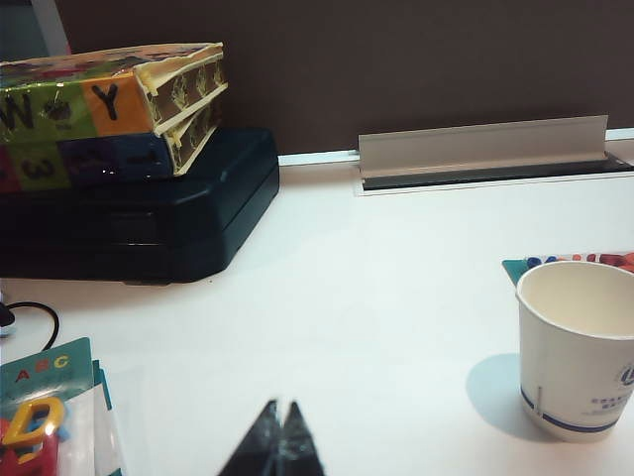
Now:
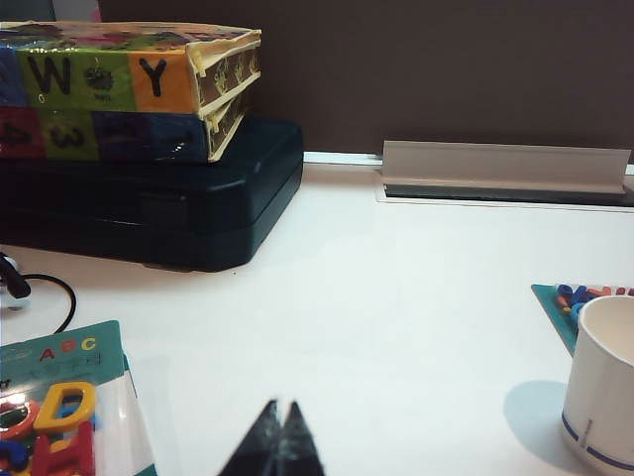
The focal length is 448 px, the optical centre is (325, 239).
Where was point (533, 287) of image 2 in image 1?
[504, 263]
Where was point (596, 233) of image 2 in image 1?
[573, 203]
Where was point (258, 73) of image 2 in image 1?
[225, 85]
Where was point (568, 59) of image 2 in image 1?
[531, 32]
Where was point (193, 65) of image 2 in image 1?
[143, 86]
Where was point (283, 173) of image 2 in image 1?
[254, 178]
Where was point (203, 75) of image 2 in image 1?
[155, 94]
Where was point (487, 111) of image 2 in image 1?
[458, 94]
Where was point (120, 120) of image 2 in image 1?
[84, 146]
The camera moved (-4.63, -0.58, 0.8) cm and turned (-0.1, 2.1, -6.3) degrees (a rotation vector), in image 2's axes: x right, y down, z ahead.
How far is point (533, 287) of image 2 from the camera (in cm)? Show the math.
Same point in image 1: (504, 263)
Lens distortion: small
Without the rotation = (504, 263) rotated by (0.1, -2.1, 6.3) degrees = (482, 280)
Shift in x = 482 - 533 = -51 px
Pixels from centre = 482 - 325 = 157 px
Depth = (focal length × move right - pixels from centre × move ahead) / shift = (448 × (-4.63) - 157 × 0.8) / (-51) = (-2074.24 - 125.6) / (-51) = -2199.84 / (-51) = 43.1 cm
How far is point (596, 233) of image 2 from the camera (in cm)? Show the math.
Same point in image 1: (573, 203)
Lens distortion: small
Without the rotation = (573, 203) rotated by (0.1, -2.1, 6.3) degrees = (554, 229)
Shift in x = 554 - 596 = -42 px
Pixels from centre = 554 - 325 = 229 px
Depth = (focal length × move right - pixels from centre × move ahead) / shift = (448 × (-4.63) - 229 × 0.8) / (-42) = (-2074.24 - 183.2) / (-42) = -2257.44 / (-42) = 53.7 cm
